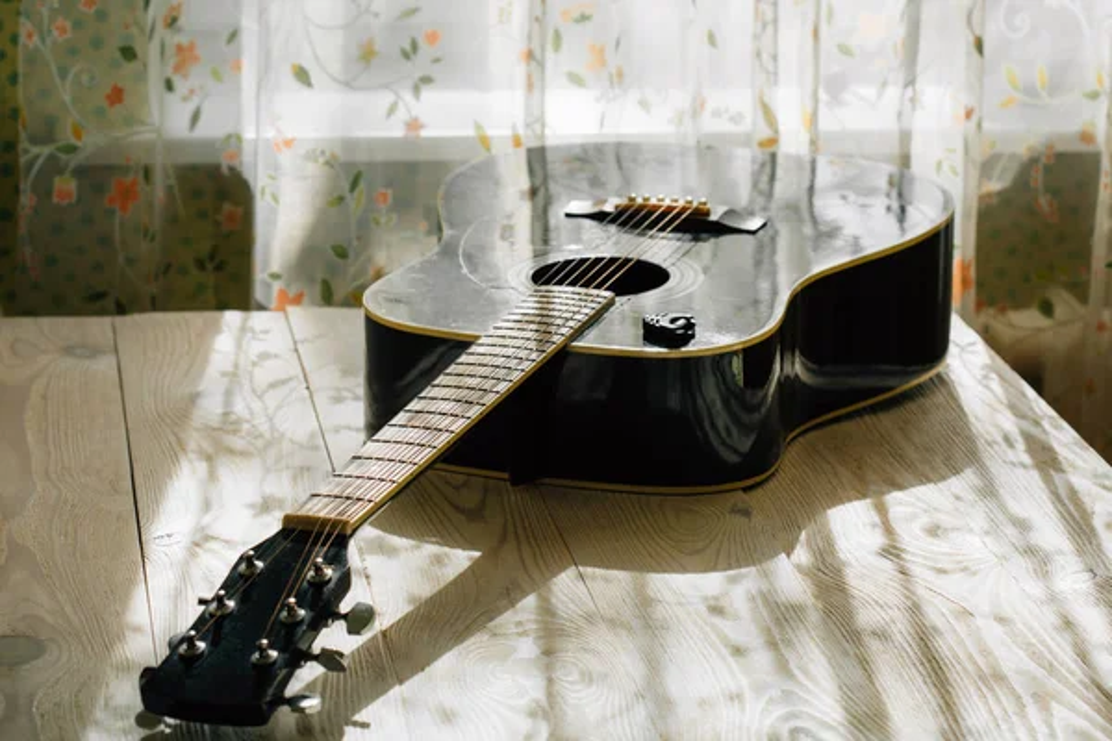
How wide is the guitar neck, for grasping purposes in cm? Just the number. 4
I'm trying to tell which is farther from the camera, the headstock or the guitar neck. guitar neck
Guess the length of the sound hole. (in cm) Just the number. 11
